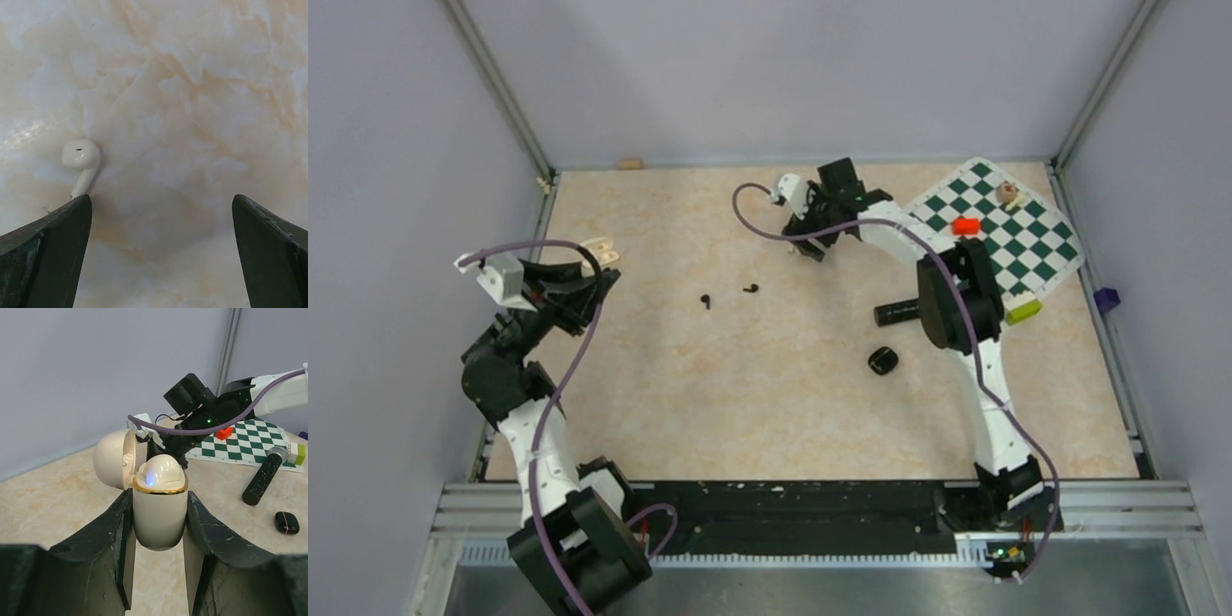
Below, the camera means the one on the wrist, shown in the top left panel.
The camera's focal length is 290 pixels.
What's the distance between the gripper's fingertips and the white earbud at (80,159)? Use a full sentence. The straight-line distance between the gripper tips and the white earbud at (80,159) is 0.047 m.
